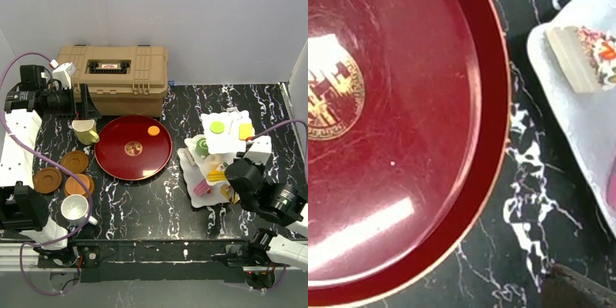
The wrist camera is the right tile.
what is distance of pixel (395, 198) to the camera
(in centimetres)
43.8

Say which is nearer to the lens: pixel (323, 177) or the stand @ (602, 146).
pixel (323, 177)

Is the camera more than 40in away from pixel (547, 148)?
no

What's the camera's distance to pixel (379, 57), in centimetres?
43.4

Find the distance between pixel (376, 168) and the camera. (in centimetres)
43.0

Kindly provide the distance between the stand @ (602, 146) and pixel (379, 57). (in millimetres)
236

